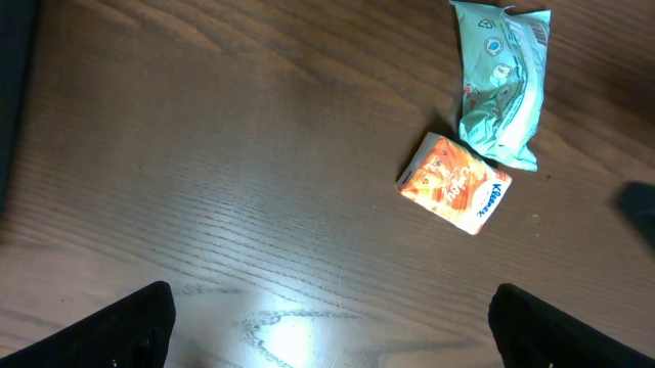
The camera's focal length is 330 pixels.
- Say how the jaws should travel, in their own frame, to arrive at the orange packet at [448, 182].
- 8.9 cm right, 3.5 cm down and 15.2 cm forward
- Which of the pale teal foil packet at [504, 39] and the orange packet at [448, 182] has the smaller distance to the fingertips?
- the orange packet
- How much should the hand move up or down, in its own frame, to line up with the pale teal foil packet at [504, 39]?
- 6.2 cm up
